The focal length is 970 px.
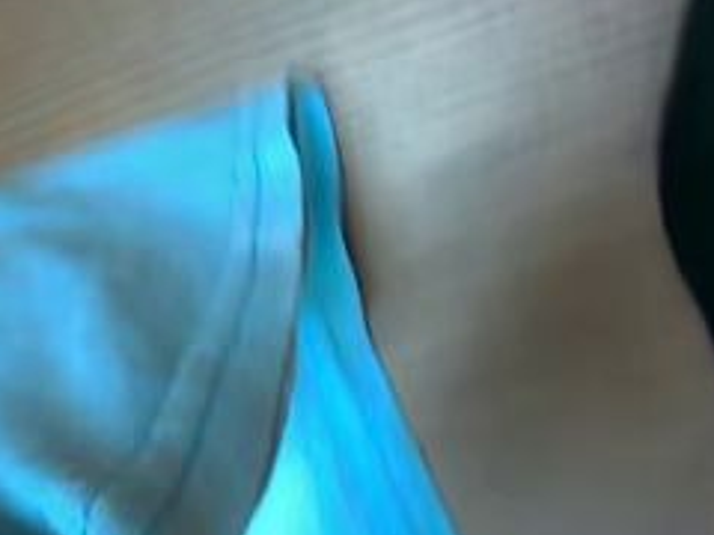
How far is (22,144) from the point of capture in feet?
0.836

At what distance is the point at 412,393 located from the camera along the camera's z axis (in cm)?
25.1

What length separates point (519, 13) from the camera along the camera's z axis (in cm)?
23.9

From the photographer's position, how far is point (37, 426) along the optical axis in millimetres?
254

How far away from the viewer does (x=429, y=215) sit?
0.246m

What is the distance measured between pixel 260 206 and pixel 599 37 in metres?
0.086

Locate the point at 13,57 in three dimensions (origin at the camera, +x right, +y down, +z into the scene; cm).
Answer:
(-9.3, -5.8, 25.2)

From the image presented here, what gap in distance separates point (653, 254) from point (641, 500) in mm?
59

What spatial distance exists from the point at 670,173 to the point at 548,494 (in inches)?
3.17

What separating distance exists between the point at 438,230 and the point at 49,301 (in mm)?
104

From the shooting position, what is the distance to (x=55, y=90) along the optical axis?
0.252m

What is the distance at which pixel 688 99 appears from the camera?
0.233 meters

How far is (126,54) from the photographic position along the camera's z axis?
249mm

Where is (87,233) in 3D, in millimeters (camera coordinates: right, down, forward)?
(-72, -9, 253)

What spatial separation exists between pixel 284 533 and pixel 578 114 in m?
0.126

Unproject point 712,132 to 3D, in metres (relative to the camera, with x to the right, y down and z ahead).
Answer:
(0.073, -0.029, 0.230)

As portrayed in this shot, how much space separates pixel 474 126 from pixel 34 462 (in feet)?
0.472

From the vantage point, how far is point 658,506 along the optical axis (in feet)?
0.815
